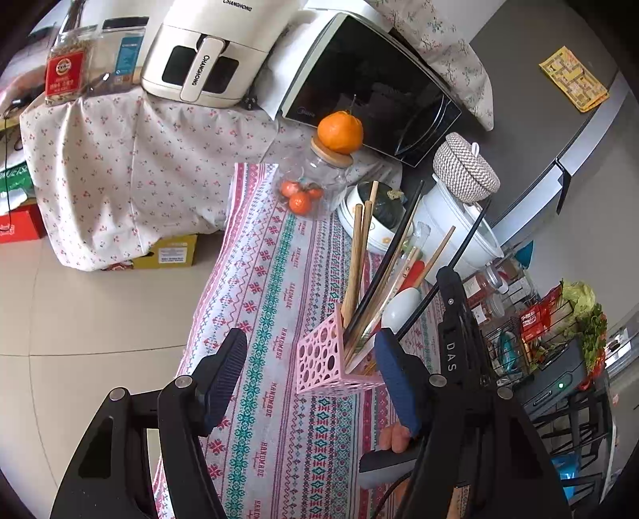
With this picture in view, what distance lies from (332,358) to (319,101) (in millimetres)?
445

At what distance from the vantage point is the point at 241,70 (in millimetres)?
335

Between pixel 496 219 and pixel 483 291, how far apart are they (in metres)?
0.339

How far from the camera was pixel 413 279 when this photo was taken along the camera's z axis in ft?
0.805

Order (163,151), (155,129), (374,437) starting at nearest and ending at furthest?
1. (374,437)
2. (155,129)
3. (163,151)

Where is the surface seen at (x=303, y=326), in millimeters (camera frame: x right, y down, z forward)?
(-12, 76, 323)

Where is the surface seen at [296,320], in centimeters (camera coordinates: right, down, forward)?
(-2.1, 6.8, 32.0)

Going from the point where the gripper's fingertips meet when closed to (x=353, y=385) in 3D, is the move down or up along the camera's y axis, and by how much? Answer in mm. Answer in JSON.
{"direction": "down", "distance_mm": 89}

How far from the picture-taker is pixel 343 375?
19.6 cm

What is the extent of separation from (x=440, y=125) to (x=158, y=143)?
2.266ft

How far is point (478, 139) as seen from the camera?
626 millimetres

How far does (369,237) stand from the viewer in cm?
45.3

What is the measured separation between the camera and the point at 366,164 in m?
0.650

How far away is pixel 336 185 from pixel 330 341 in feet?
1.179

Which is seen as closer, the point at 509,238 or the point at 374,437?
the point at 374,437

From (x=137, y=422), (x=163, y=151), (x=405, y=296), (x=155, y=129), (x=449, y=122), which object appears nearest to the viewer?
(x=137, y=422)

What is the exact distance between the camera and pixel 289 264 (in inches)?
14.69

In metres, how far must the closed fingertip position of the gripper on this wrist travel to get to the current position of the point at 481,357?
0.119

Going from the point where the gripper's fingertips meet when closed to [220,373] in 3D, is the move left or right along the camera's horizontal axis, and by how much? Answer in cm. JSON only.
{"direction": "left", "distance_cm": 3.4}

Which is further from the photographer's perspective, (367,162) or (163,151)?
(367,162)

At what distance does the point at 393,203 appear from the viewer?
44.7 centimetres

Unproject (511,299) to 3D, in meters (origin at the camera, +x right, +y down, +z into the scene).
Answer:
(2.339, 0.350, 2.152)

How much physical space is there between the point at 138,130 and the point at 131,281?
379 mm

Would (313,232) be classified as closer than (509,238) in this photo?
Yes

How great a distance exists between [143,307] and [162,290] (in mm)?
72

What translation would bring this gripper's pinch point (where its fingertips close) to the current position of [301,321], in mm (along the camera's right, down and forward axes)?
(-14, 35, 193)

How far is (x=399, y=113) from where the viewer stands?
48.3cm
